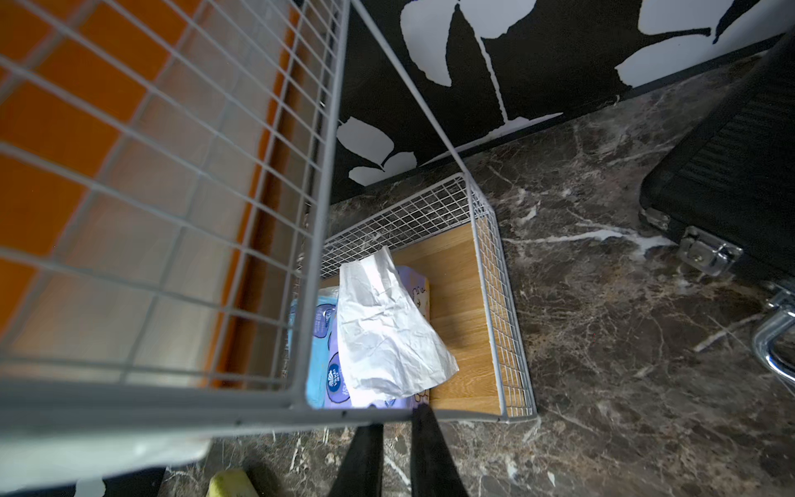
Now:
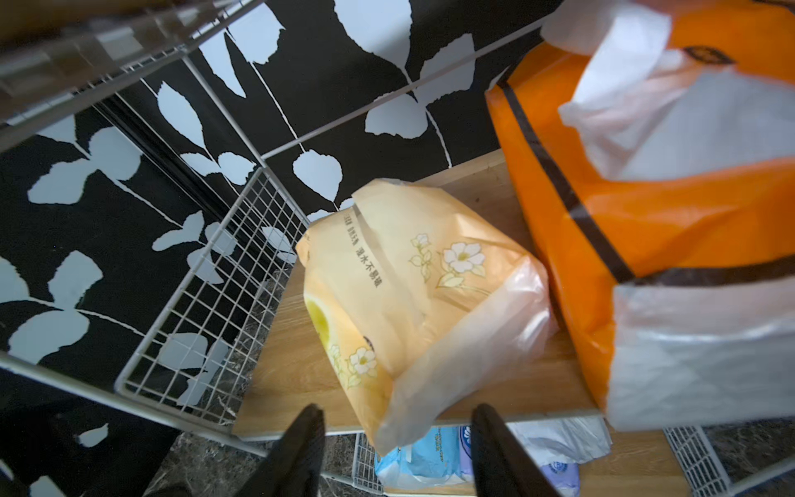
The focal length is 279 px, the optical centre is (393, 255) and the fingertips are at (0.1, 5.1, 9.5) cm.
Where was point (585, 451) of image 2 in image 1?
[414, 384]
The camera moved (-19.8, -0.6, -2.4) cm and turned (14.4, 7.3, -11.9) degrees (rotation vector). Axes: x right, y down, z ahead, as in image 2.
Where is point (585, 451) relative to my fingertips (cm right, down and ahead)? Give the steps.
Match in image 1: (414, 384)
Lens distortion: small
Corrected for the turn = (414, 384) rotated by (-14.4, -7.3, 11.9) degrees = (339, 481)
Disparity in x = 339 - 585 = -246 px
Pixels from centre = 339 - 393 = -54 px
Depth = (focal length * move right - pixels from centre * move ahead) / disparity = (279 * (-19.8) - (-54) * (-2.4)) / (-246) = (-5524.2 - 129.6) / (-246) = -5653.8 / (-246) = 23.0 cm
Right of the camera: about 15.9 cm
Down from the camera: about 15.1 cm
From the fingertips = (right, down, depth) - fingertips = (15.9, 15.1, 23.0) - (0.1, 5.1, 9.5) = (15.8, 10.0, 13.5) cm
Between the fingers? no
